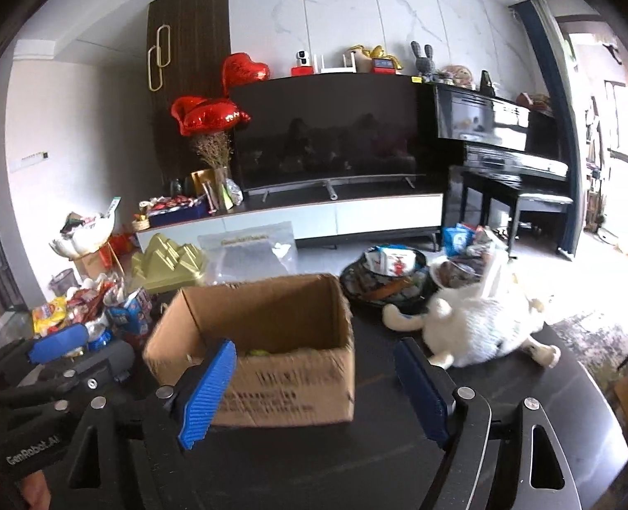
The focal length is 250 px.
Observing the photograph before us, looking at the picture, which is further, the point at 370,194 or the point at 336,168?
the point at 336,168

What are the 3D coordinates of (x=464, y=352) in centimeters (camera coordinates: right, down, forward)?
(22.3, 14.1, 30.8)

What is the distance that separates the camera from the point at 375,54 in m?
1.26

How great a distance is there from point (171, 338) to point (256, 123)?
1.46 metres

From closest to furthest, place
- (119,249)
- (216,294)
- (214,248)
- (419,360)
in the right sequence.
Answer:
1. (419,360)
2. (216,294)
3. (214,248)
4. (119,249)

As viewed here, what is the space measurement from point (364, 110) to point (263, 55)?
2.539ft

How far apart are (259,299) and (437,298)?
265 mm

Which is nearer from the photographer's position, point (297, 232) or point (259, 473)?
point (259, 473)

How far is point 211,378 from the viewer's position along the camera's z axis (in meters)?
0.08

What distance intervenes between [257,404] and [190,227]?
134.2 cm

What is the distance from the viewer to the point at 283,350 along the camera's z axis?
0.40m

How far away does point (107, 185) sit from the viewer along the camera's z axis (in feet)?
6.84

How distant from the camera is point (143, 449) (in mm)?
229

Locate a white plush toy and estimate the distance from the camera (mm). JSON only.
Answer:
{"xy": [481, 324], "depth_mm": 300}

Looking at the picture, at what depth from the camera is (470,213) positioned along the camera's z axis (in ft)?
6.01

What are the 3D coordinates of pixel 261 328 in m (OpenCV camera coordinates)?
(-0.081, 0.113, 0.379)

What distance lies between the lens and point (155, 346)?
0.25 meters

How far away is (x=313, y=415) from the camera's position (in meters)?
0.27
